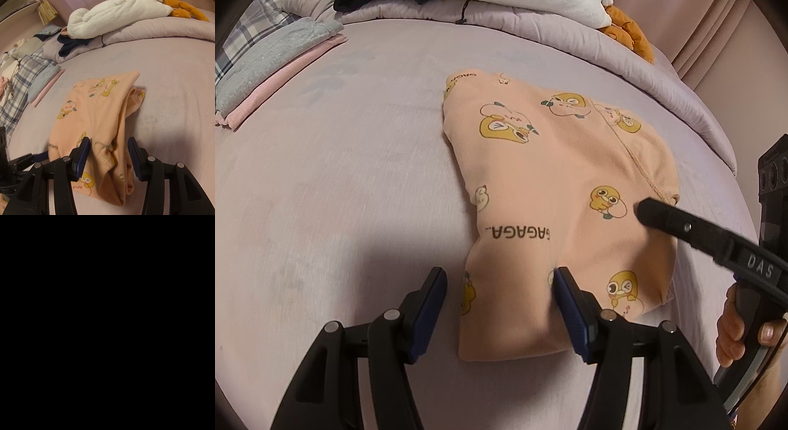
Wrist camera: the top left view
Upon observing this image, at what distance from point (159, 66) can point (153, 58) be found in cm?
4.1

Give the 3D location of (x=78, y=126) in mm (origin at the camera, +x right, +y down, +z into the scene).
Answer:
(-45, 28, 151)

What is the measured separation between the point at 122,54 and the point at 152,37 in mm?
146

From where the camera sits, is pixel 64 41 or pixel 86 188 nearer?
pixel 86 188

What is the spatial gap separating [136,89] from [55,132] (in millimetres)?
154

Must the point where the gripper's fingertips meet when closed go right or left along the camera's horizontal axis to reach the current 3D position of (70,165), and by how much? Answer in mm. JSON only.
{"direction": "left", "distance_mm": 34}

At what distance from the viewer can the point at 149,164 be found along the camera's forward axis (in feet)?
0.217

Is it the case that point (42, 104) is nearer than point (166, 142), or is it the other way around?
point (166, 142)

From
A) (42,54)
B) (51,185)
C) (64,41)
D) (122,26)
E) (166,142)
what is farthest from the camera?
(42,54)

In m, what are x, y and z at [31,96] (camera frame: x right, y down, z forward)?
(-0.362, -0.056, 0.388)

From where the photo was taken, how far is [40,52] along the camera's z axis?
645 mm

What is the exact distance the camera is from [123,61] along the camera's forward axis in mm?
256

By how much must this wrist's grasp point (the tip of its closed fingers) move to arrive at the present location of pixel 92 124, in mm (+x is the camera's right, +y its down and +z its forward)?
(-25, -21, 6)

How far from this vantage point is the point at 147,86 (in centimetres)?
16.9

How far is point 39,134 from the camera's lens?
0.806ft

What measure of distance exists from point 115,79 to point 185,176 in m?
0.135

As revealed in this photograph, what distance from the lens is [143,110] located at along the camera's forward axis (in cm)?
14.6

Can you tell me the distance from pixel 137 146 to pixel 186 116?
0.277ft

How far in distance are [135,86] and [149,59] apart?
98mm

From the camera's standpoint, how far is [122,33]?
0.334 metres

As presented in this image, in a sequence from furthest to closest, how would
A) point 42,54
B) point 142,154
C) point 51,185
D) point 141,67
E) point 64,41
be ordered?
point 42,54
point 64,41
point 141,67
point 51,185
point 142,154

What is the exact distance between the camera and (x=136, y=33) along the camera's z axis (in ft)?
0.998

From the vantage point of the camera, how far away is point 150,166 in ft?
0.212

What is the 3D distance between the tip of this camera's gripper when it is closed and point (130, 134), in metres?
0.028

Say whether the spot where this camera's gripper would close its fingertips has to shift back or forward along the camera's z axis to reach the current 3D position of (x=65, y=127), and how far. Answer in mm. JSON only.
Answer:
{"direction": "forward", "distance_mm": 29}

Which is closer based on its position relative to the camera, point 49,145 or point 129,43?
point 49,145

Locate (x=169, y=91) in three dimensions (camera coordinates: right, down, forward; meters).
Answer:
(0.099, -0.026, 0.142)
